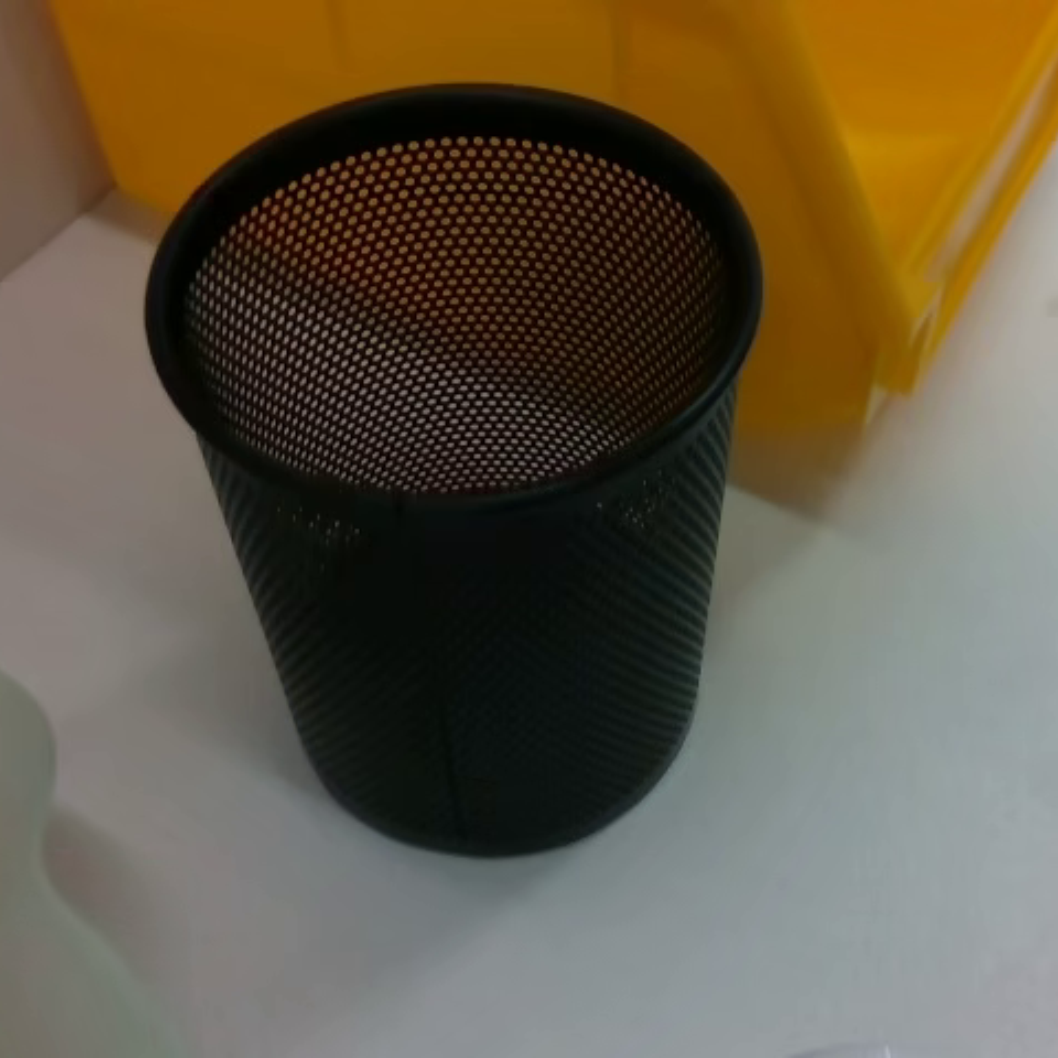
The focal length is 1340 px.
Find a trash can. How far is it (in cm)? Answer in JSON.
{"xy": [450, 318], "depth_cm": 23.8}
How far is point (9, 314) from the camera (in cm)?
33.0
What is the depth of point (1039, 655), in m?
0.27
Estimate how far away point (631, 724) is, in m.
0.22
